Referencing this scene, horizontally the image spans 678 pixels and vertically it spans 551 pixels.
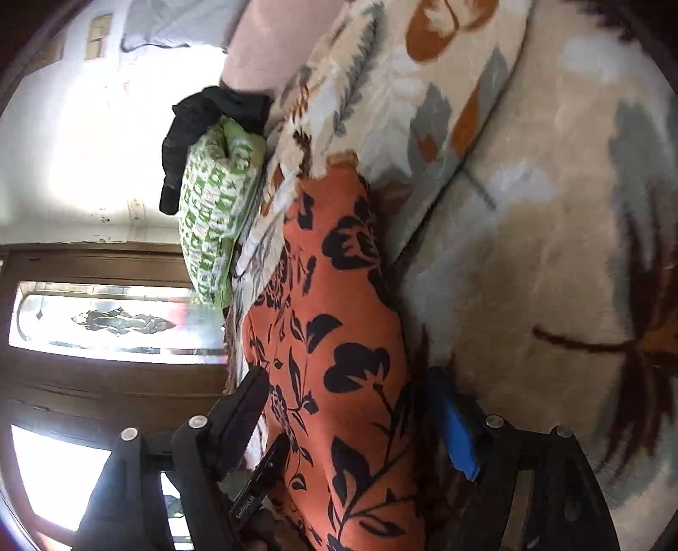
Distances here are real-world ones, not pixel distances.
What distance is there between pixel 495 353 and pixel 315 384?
0.263ft

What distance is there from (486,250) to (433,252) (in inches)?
1.30

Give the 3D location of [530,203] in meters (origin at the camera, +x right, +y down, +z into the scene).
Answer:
(0.078, -0.040, 0.083)

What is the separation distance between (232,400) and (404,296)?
108 mm

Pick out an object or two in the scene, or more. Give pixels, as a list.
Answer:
- patterned glass window (115, 324)

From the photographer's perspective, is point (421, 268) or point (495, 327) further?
point (421, 268)

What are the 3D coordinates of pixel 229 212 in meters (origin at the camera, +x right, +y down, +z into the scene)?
(-0.241, -0.180, 0.489)

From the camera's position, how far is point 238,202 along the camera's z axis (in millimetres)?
479

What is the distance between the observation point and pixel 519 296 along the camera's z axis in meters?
0.089

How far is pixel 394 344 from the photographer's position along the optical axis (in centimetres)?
11.3

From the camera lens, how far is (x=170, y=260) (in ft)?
3.497

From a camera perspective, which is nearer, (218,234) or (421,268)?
(421,268)

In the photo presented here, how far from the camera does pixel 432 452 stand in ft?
0.371

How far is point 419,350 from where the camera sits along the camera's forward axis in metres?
0.137

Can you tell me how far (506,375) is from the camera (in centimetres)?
9.0

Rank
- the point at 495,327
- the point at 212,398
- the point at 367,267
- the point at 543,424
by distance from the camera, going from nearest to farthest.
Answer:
1. the point at 543,424
2. the point at 495,327
3. the point at 367,267
4. the point at 212,398

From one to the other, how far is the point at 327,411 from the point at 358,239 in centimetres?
8.4

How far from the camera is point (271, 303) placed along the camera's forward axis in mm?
243
